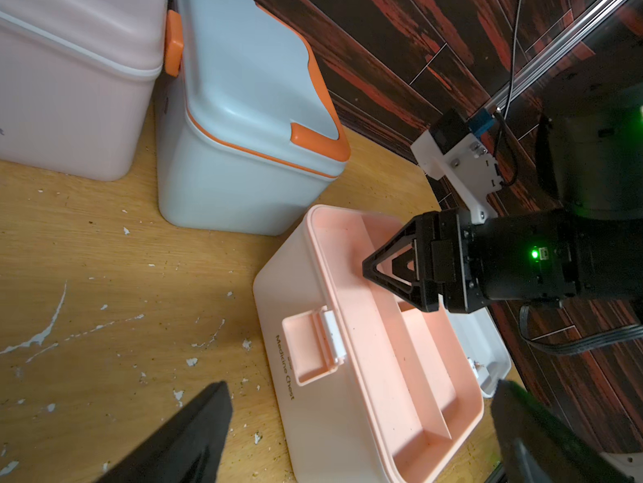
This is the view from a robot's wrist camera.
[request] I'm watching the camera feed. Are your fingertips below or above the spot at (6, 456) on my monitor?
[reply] above
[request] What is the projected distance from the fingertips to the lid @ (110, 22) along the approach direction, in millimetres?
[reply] 152
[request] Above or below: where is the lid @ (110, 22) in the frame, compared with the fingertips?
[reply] above
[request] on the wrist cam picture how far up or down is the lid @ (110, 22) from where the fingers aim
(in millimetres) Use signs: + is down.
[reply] -124
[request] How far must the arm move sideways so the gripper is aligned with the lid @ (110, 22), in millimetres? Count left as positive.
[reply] 156
